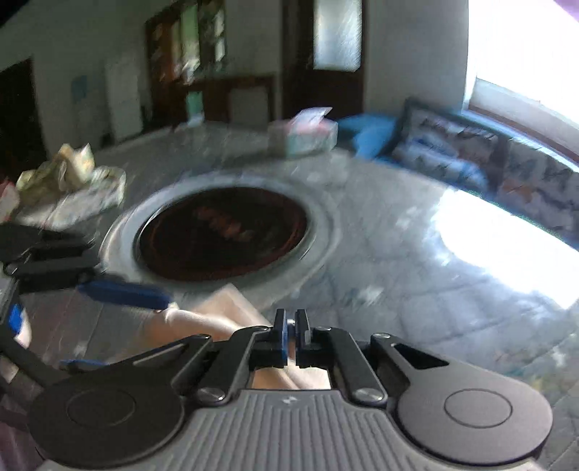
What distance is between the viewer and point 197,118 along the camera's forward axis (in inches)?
150.30

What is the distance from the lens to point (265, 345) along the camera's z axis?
9.8cm

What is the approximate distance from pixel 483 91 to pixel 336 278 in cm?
246.4

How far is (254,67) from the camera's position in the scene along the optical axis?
223.6 cm

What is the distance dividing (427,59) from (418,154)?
0.787 metres

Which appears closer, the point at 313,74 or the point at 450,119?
the point at 450,119

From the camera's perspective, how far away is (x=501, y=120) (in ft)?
4.404

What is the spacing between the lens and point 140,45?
307.5 centimetres

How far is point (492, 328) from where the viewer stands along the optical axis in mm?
197

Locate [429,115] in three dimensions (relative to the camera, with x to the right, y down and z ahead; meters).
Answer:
(0.894, -0.866, 1.389)

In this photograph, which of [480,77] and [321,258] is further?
[480,77]

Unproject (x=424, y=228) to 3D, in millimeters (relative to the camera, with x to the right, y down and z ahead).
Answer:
(179, -30, 325)

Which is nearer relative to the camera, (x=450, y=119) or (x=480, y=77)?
(x=450, y=119)

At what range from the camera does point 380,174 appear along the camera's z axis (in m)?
0.458

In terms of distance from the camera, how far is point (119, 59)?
2.734m

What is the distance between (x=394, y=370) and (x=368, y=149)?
4.604 feet

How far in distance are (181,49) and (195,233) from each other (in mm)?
4667
